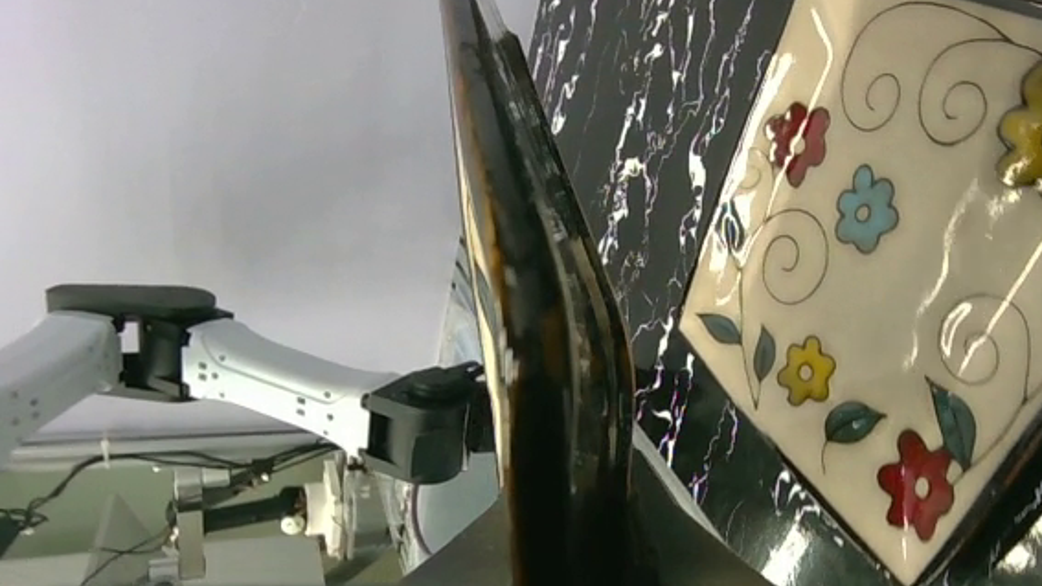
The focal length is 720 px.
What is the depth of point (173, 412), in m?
0.838
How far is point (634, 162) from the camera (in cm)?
51.3
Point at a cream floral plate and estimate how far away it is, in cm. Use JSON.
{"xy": [941, 223], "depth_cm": 27.7}
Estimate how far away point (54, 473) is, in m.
0.821
